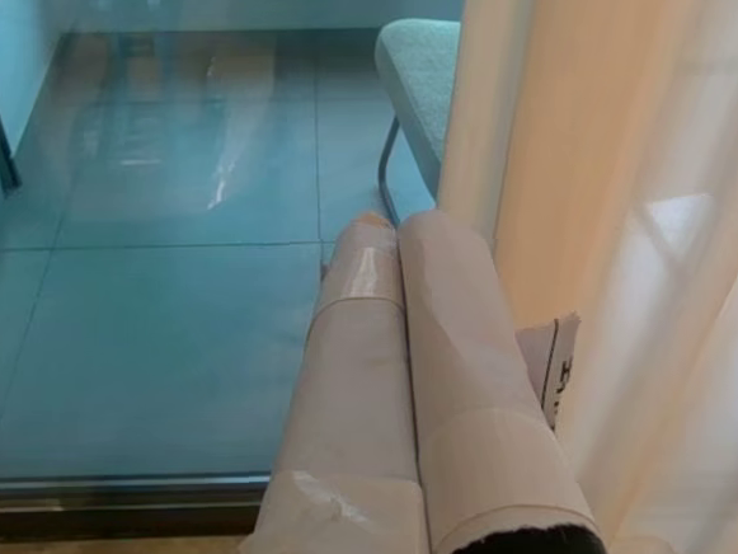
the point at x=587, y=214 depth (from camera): 64.4 centimeters
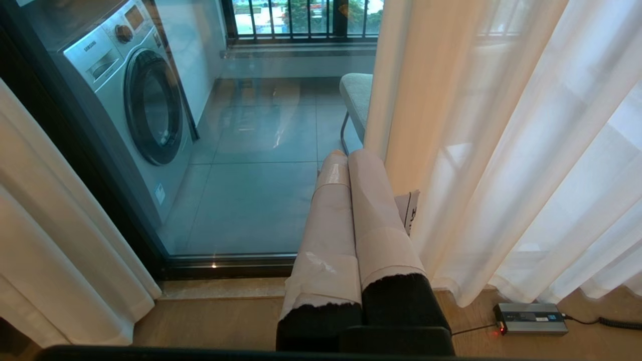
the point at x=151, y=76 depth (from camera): 74.1 centimeters
